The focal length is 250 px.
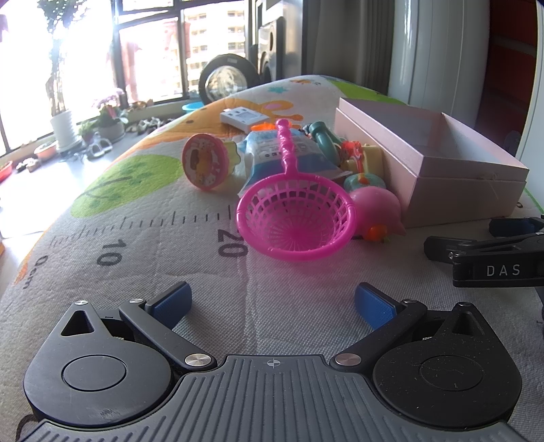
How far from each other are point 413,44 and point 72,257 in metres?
0.883

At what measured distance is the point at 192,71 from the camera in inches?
83.43

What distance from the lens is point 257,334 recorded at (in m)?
0.134

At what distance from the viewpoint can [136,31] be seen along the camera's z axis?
170.9 cm

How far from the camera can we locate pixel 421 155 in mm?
164

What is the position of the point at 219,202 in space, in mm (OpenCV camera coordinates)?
(-50, -20, 232)

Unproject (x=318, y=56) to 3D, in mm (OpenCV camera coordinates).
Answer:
(162, -600, 759)

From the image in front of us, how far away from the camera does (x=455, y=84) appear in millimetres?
510

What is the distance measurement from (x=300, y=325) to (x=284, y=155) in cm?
13.7

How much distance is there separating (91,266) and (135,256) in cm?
4.1

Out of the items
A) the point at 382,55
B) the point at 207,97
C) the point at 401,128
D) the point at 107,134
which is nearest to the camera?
the point at 401,128

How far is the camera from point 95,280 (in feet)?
0.495

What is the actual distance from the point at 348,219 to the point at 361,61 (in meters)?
0.813

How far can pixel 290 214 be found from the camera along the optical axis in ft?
0.630

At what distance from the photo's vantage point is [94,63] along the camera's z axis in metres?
1.727

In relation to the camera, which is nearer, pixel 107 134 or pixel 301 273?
pixel 301 273

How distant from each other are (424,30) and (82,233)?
0.878 metres

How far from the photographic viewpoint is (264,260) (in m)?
0.178

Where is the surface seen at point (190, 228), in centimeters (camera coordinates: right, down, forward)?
(-6.8, 0.3, 20.2)

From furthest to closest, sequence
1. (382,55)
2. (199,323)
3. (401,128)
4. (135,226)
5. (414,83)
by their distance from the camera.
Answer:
(382,55) → (414,83) → (401,128) → (135,226) → (199,323)

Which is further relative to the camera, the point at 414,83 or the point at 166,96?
the point at 166,96

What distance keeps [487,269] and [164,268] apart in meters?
0.213
